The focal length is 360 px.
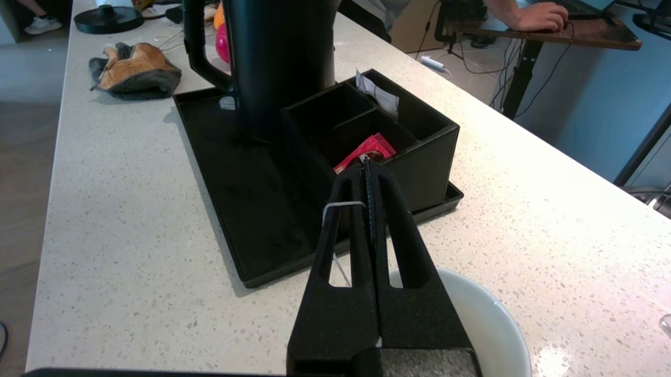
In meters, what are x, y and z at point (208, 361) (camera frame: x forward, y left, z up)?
(0.264, 0.095, -0.130)

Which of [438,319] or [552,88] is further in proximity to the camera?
[552,88]

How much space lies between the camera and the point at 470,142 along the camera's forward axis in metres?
0.482

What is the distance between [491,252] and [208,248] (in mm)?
274

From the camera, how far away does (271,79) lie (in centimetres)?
41.0

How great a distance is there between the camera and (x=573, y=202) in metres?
0.397

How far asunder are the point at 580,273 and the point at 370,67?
48.1cm

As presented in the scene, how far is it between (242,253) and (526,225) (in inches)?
11.44

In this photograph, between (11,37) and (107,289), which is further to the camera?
(11,37)

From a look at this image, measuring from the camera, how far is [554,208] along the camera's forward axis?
389mm

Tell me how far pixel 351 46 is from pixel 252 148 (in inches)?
15.60

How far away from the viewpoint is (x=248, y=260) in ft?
1.075

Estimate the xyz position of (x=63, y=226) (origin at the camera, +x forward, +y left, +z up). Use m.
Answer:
(0.360, 0.279, -0.039)

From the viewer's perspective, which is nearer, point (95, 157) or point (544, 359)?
point (544, 359)

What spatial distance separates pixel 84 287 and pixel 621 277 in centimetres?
48.5

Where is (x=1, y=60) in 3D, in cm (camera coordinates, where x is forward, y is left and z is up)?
(289.6, 275.5, 105.9)

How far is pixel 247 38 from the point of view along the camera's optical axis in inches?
15.27

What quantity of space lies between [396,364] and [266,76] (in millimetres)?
391

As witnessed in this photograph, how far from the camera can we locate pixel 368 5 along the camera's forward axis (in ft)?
3.453

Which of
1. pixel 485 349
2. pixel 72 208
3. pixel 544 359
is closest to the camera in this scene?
pixel 485 349

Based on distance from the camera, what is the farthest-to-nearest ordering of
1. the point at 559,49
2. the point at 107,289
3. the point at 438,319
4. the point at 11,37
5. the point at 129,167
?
the point at 11,37
the point at 559,49
the point at 129,167
the point at 107,289
the point at 438,319

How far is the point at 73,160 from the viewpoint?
44.0cm

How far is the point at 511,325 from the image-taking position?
0.612 feet
